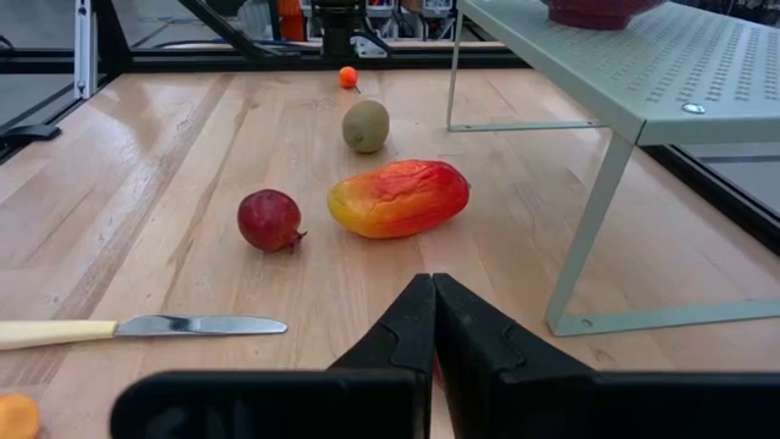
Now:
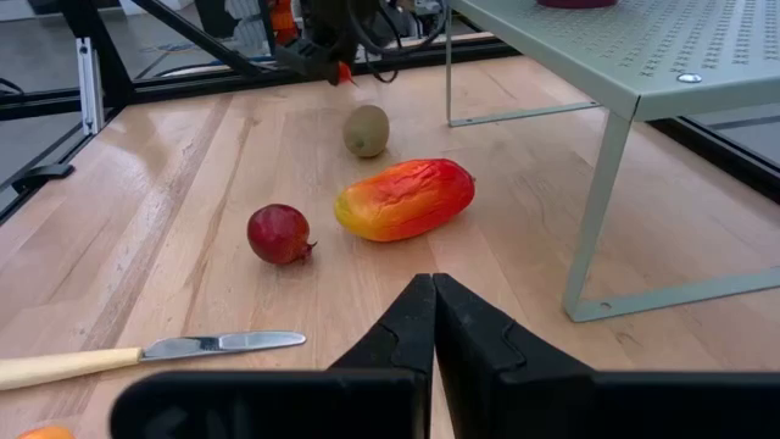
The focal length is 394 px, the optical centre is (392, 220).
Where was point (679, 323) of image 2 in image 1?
[655, 346]
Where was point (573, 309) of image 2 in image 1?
[555, 323]
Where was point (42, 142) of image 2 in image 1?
[27, 100]
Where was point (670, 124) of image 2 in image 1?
[662, 152]
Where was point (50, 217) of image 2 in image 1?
[31, 179]
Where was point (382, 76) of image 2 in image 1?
[385, 73]
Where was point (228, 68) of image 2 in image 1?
[231, 48]
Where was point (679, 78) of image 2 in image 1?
[684, 107]
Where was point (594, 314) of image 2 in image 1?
[574, 329]
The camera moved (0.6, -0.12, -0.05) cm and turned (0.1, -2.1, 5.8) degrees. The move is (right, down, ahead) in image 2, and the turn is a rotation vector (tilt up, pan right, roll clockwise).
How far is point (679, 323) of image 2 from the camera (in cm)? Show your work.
Same point in image 1: (655, 346)
Lens distortion: small
Corrected for the turn = (655, 346) rotated by (-0.1, 2.1, -5.8) degrees = (688, 321)
Parallax in x = 688 - 679 = 9 px, too small to triangulate
Depth by eye: about 25.3 cm
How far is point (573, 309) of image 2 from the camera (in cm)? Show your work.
Same point in image 1: (555, 323)
Lens distortion: small
Corrected for the turn = (555, 323) rotated by (-0.1, 2.1, -5.8) degrees = (582, 307)
Parallax in x = 582 - 573 = 9 px, too small to triangulate
Depth by eye: about 25.8 cm
